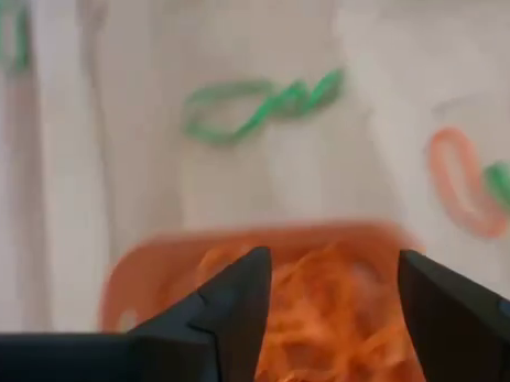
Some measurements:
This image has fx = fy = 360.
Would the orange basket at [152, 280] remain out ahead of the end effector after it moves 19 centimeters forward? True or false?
false

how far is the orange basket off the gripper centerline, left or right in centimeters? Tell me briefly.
Looks like 10.0 centimeters to the left.

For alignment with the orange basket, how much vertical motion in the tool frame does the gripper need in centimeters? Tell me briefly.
6.3 centimeters down in the wrist view.

